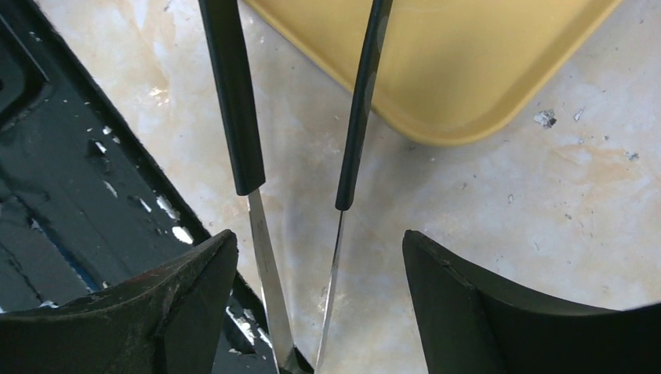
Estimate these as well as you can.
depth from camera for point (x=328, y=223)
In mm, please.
169 mm
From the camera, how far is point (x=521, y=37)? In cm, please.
14.1 cm
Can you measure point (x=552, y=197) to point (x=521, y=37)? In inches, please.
2.9 in
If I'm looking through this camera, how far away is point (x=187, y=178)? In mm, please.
171 mm
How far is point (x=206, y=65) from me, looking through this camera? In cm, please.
16.2 cm
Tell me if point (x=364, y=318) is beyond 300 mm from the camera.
No
